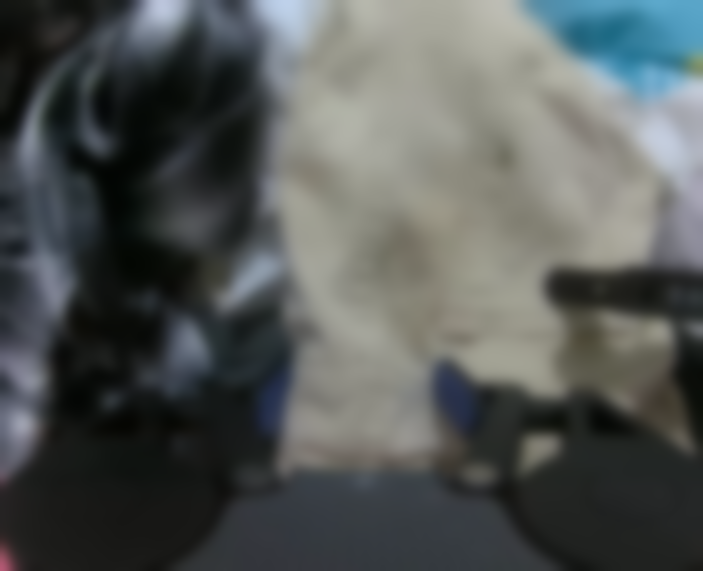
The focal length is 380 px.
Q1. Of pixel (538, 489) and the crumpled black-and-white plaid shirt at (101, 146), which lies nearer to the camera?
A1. Pixel (538, 489) is closer.

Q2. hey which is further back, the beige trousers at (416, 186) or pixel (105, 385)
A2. Pixel (105, 385) is the farther one.

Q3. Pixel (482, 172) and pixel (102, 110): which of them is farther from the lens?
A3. Pixel (482, 172) is further away.

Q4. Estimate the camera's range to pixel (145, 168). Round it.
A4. Pixel (145, 168) sits about 0.13m away.

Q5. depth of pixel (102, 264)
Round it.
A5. Its depth is about 0.14m.

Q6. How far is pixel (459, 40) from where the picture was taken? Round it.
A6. Roughly 0.14m from the viewpoint.

